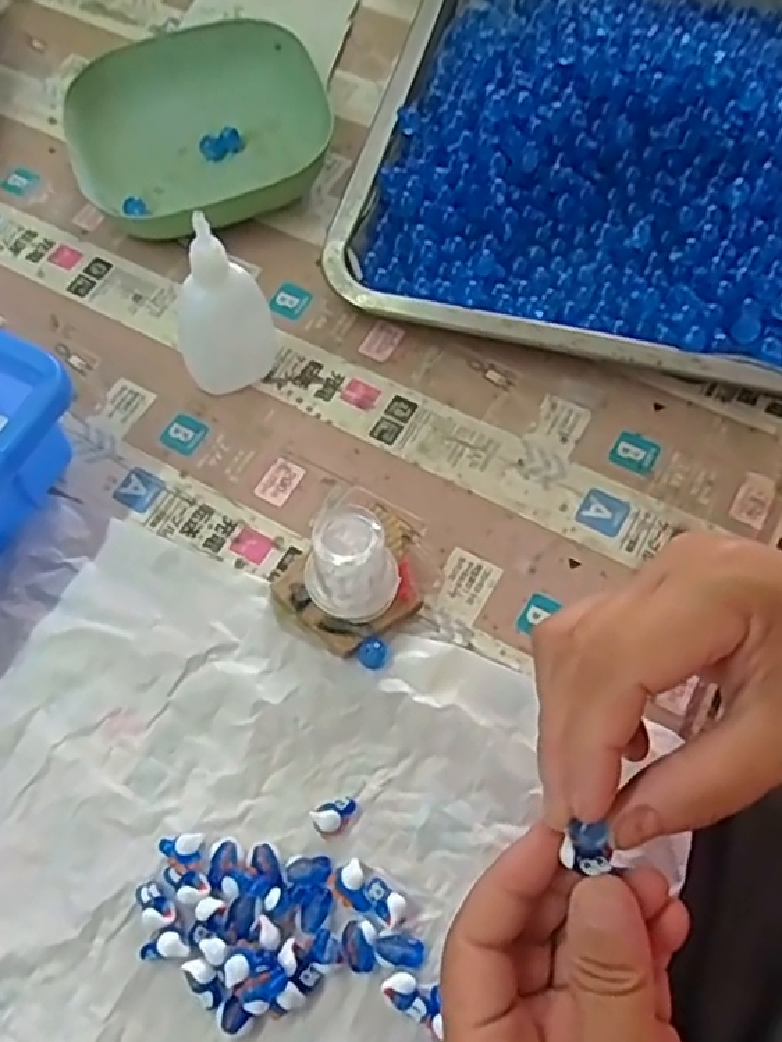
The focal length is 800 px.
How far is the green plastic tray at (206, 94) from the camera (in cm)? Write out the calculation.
Edge pixels: (62, 126), (332, 126)
True size ≈ 15.7 cm
Size in the image = 332 − 62 = 270 px
Distance = focal length × true size ÷ size in the image = 800 × 15.7 ÷ 270 = 46.5 cm
